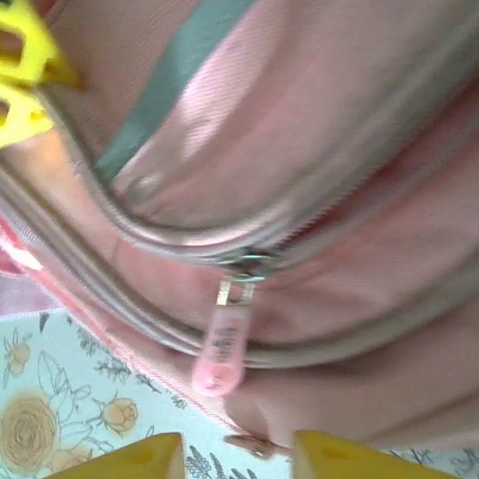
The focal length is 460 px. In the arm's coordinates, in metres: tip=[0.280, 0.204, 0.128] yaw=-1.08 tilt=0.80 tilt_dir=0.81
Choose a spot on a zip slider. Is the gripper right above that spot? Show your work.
Zip slider: at (218, 370)
Going straight down, the gripper lands at: (280, 446)
Error right in the picture ≈ -0.011 m
Error up in the picture ≈ 0.020 m
Picture right, in the arm's axes = (cos(yaw), sin(yaw)) = (cos(-1.08), sin(-1.08)) = (0.471, -0.882)
Picture up, in the arm's axes = (-sin(yaw), cos(yaw)) = (0.882, 0.471)
Move = error right · picture right + error up · picture up = -0.011 · (0.471, -0.882) + 0.020 · (0.882, 0.471) = (0.012, 0.019) m
New position = tip + move = (0.280, 0.204) + (0.012, 0.019) = (0.292, 0.223) m
Distance to move = √(0.012² + 0.019²) = 0.022 m
Lined up (within 0.02 m)? 0.022 ≥ 0.02, so no
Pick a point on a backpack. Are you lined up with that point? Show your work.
Backpack: at (323, 210)
Going straight down, the gripper lands at: (280, 446)
Error right in the picture ≈ 0.020 m
Error up in the picture ≈ 0.053 m
Picture right, in the arm's axes = (cos(yaw), sin(yaw)) = (cos(-1.08), sin(-1.08)) = (0.471, -0.882)
Picture up, in the arm's axes = (-sin(yaw), cos(yaw)) = (0.882, 0.471)
Move = error right · picture right + error up · picture up = 0.020 · (0.471, -0.882) + 0.053 · (0.882, 0.471) = (0.056, 0.007) m
New position = tip + move = (0.280, 0.204) + (0.056, 0.007) = (0.336, 0.211) m
Distance to move = √(0.056² + 0.007²) = 0.056 m
Lined up (within 0.02 m)? 0.056 ≥ 0.02, so no
